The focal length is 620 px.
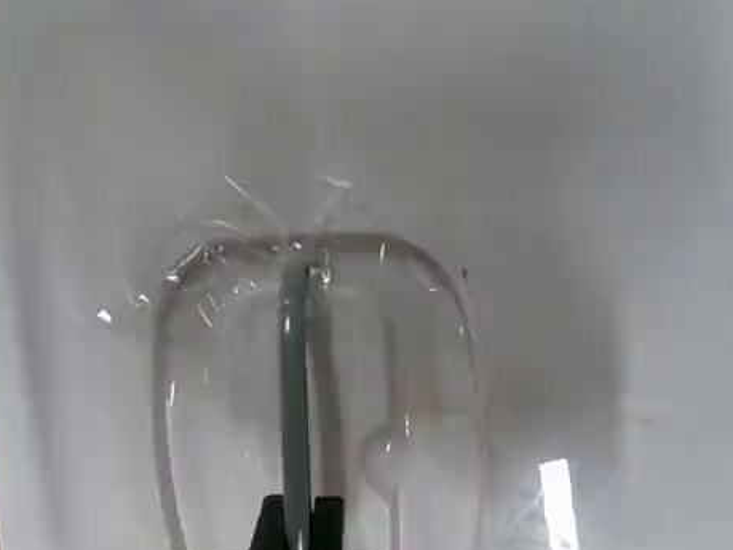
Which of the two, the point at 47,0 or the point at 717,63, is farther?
the point at 47,0

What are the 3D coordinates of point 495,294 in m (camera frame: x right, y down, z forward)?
(0.036, 0.006, 0.174)

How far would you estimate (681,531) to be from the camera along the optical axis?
0.171 metres

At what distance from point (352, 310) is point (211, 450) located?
6.0cm

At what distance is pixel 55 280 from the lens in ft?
0.612

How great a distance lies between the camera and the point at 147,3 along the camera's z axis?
0.582 ft

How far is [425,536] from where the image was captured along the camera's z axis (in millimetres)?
177

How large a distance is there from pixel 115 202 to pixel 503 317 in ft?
0.391

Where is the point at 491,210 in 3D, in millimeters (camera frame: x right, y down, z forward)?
(34, -18, 173)

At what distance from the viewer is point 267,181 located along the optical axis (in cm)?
17.9

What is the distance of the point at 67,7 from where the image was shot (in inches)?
7.02

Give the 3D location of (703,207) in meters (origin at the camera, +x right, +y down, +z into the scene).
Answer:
(0.087, -0.017, 0.163)

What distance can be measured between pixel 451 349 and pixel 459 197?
4.3cm

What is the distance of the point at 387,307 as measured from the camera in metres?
0.176

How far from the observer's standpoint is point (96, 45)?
7.09 inches

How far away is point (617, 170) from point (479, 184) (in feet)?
0.117

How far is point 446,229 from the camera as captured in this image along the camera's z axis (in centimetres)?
17.5

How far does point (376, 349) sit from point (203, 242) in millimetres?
60

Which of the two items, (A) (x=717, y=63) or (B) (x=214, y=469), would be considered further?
(B) (x=214, y=469)
